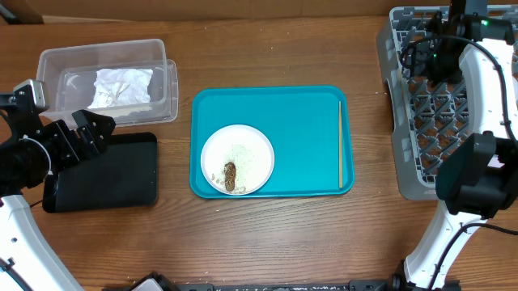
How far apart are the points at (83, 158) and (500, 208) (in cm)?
59.6
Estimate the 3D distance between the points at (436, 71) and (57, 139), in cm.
69.0
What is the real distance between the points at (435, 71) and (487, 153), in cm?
31.4
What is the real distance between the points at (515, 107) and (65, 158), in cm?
62.8
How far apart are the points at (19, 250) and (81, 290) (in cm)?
8.0
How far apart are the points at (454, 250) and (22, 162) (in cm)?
64.6
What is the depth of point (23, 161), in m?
0.459
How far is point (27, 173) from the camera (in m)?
0.462
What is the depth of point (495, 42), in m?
0.564
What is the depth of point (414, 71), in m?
0.761
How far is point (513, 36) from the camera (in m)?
0.569
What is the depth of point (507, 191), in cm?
51.1
